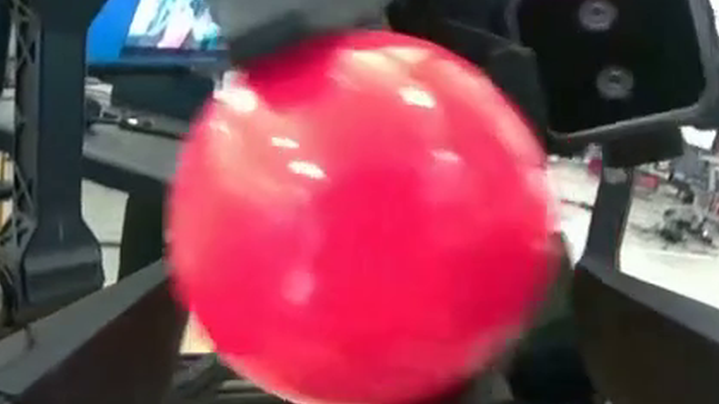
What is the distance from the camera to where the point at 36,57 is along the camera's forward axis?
1.251ft

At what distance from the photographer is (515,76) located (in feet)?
0.46

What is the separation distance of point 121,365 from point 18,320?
422mm

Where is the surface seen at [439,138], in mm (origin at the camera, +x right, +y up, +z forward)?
(12, 9, 82)

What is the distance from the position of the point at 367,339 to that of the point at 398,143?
0.094ft

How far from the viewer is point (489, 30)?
0.490 ft

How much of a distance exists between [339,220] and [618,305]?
0.05m

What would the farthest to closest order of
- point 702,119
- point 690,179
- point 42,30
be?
point 690,179 → point 42,30 → point 702,119

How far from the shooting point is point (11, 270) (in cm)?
41.0

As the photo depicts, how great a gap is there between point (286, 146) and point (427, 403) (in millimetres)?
45

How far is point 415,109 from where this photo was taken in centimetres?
8.2

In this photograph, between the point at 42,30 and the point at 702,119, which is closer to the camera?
the point at 702,119

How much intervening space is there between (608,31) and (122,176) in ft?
2.30

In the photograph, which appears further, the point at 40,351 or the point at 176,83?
the point at 176,83

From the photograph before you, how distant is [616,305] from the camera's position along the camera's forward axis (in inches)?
3.73

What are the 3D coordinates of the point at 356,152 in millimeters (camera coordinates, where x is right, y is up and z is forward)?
(-1, 7, 80)

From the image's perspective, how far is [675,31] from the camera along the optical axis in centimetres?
13.9

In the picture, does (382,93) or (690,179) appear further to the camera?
(690,179)

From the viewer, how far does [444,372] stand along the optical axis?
0.282ft

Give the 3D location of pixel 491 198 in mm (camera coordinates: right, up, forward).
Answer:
(20, 1, 85)

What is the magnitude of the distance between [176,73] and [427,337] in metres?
0.98

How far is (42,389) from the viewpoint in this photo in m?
0.06

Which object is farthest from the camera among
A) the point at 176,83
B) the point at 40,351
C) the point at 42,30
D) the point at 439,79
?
the point at 176,83
